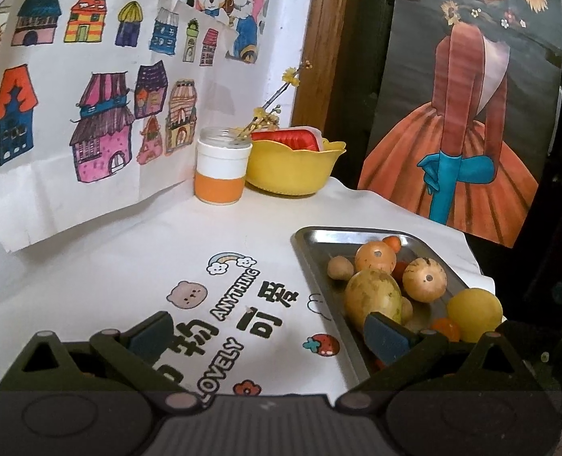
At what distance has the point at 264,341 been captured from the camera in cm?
22.8

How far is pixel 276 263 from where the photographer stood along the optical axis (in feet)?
1.108

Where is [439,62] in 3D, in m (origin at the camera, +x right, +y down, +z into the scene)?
(0.461, -0.481, 0.675)

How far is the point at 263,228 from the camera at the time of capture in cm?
41.4

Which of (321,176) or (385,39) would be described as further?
(385,39)

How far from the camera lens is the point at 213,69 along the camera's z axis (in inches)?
16.39

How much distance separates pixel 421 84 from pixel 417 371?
0.874 metres

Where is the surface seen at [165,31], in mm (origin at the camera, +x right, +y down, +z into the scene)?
(-134, -238, 281)

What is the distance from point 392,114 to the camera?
0.781 metres

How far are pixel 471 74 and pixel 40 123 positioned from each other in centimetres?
97.1

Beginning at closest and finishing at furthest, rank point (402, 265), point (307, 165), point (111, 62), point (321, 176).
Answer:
1. point (111, 62)
2. point (402, 265)
3. point (307, 165)
4. point (321, 176)

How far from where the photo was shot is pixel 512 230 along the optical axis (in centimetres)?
78.4

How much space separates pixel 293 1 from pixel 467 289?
0.671 metres

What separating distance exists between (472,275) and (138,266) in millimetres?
454

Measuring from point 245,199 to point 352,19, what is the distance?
1.858ft

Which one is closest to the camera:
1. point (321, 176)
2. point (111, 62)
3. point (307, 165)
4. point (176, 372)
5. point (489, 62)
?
point (176, 372)

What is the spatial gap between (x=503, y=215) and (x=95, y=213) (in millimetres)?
1058

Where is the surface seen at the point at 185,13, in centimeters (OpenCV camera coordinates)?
(-12.0, -28.2, 30.0)

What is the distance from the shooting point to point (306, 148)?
1.625 ft

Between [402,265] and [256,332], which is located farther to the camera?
[402,265]

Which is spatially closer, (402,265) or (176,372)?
(176,372)

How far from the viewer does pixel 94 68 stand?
8.33 inches

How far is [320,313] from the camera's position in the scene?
27.1 centimetres
